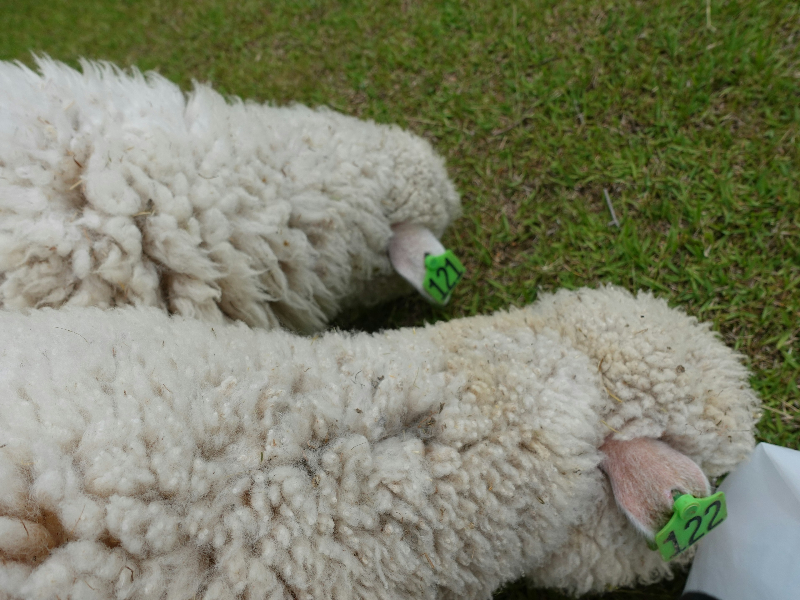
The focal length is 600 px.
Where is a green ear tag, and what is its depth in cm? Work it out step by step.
Pixel: (690, 522)
Edges: (658, 550), (724, 493)
Apparent span = √((724 - 658)² + (550 - 493)²) = 87 px
Actual span ≈ 4.8 cm
Depth = focal length × actual span / apparent span = 600 × 4.8 / 87 = 33.1 cm
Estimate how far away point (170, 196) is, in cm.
38.8
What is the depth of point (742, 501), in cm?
38.8
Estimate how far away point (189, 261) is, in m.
0.39
